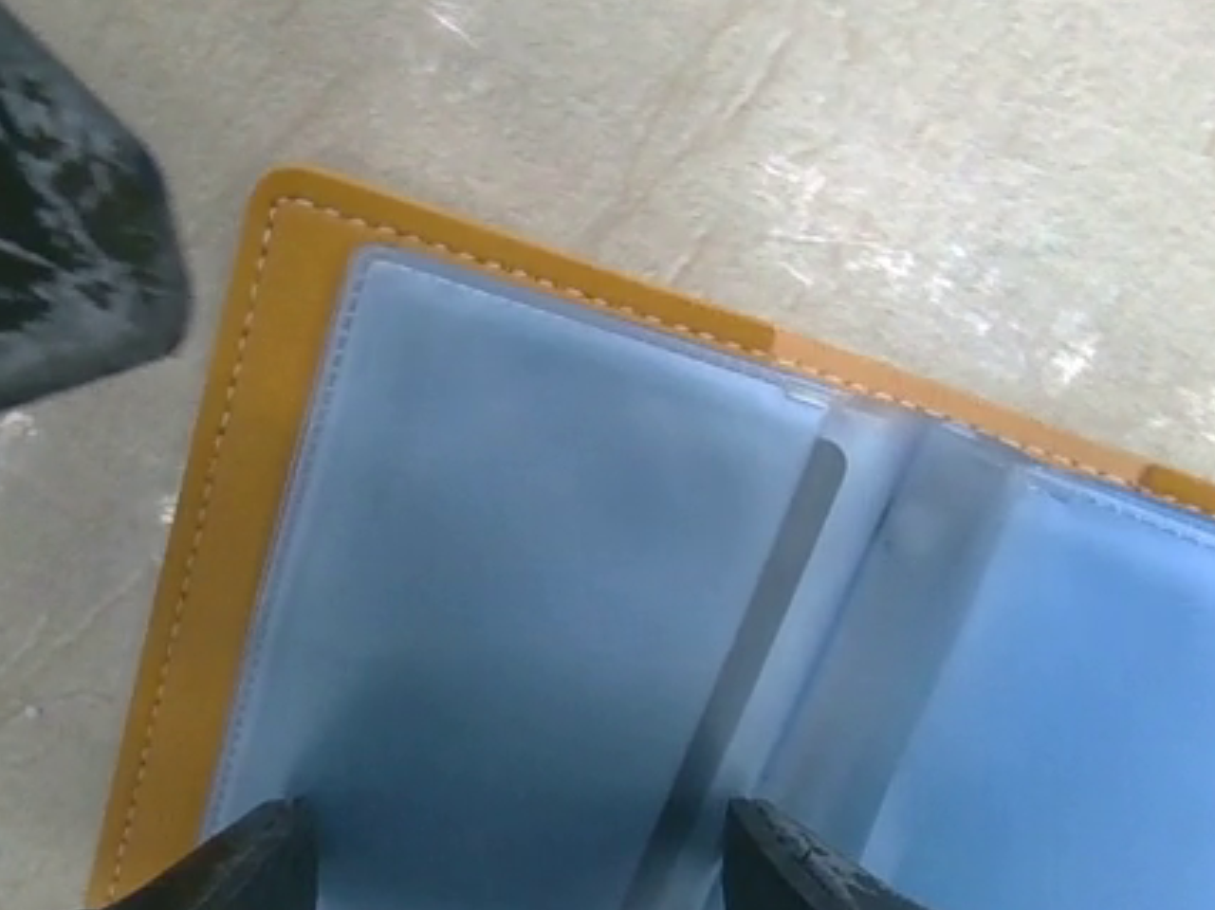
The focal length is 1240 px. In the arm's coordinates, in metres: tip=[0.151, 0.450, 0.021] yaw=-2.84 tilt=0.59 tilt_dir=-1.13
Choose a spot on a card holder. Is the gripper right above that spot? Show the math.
Card holder: pixel (635, 578)
Going straight down, the gripper lands at: (515, 834)
Offset right in the picture ≈ 0.013 m
Offset up in the picture ≈ 0.032 m
Picture right, in the arm's axes = (cos(yaw), sin(yaw)) = (cos(-2.84), sin(-2.84)) = (-0.955, -0.297)
Picture up, in the arm's axes = (-sin(yaw), cos(yaw)) = (0.297, -0.955)
Move = offset right × picture right + offset up × picture up = 0.013 × (-0.955, -0.297) + 0.032 × (0.297, -0.955) = (-0.003, -0.034) m
Target = tip + move = (0.151, 0.450) + (-0.003, -0.034) = (0.148, 0.416) m
Length of the move = √((-0.003)² + (-0.034)²) = 0.034 m
Lined up (within 0.02 m)? 0.034 ≥ 0.02, so no
